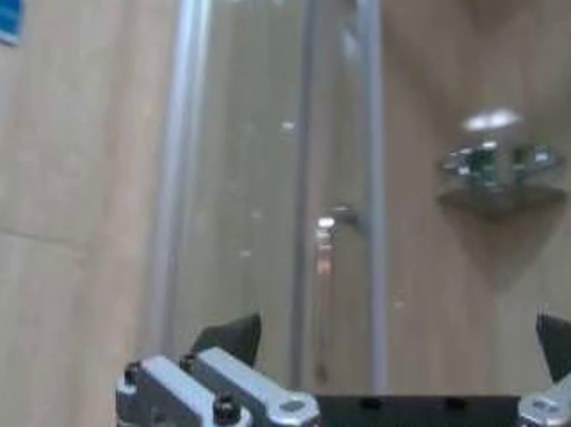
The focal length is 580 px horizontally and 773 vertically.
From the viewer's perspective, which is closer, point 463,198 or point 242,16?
point 242,16

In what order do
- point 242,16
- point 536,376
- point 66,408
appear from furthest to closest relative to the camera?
point 536,376
point 242,16
point 66,408

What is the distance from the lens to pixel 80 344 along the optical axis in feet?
2.988

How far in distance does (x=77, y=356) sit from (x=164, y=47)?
0.417m

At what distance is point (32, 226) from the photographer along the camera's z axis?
910 millimetres

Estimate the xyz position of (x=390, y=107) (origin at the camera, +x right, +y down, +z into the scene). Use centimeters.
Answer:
(23.5, -17.8, 125.8)

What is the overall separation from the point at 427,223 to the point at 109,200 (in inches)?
26.89

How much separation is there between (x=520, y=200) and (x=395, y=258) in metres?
0.351

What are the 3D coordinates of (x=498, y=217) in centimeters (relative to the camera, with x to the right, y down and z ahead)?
(53.2, 0.9, 138.7)

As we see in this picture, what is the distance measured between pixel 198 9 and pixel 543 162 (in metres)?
0.789

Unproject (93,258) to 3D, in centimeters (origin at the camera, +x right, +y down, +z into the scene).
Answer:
(-28.8, 4.8, 94.2)

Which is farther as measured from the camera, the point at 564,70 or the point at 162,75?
the point at 564,70

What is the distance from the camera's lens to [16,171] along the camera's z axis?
0.914m

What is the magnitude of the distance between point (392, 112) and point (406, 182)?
4.78 inches

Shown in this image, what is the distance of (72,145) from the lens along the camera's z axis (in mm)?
958

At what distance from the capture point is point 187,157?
1030mm

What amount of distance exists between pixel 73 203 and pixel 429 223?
2.431 ft

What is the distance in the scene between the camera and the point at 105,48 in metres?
1.014

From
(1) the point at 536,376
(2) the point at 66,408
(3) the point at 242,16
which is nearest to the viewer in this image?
(2) the point at 66,408

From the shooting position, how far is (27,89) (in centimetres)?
94.2

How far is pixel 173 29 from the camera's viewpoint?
1.062 metres

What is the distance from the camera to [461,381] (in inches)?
49.75
